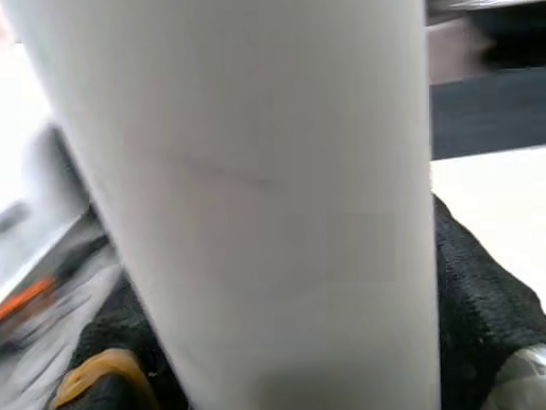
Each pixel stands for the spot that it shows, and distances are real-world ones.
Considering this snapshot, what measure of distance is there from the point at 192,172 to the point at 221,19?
19 mm

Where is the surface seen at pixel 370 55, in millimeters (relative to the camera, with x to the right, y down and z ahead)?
(12, -19, 53)

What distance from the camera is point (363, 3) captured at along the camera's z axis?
2.01 inches

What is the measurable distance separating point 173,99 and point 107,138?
0.012 metres

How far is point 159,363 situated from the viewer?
62 millimetres

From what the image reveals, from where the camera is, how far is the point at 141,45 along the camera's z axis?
0.049 meters

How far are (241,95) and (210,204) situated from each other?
0.048 ft

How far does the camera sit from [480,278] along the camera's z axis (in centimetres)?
6.3

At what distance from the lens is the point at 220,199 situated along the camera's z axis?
0.055 metres

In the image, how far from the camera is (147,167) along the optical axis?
56 mm

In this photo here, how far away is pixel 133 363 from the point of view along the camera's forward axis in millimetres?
61

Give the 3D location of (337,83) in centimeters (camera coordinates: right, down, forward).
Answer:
(0.8, -1.5, 5.2)

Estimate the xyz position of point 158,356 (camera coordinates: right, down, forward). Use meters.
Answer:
(-0.017, 0.022, 0.063)

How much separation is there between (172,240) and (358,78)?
3.3 cm

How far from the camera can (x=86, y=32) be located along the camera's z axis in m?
0.050

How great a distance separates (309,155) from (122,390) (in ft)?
0.134

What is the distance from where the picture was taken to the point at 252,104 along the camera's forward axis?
5.1cm

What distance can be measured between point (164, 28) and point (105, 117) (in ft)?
0.046
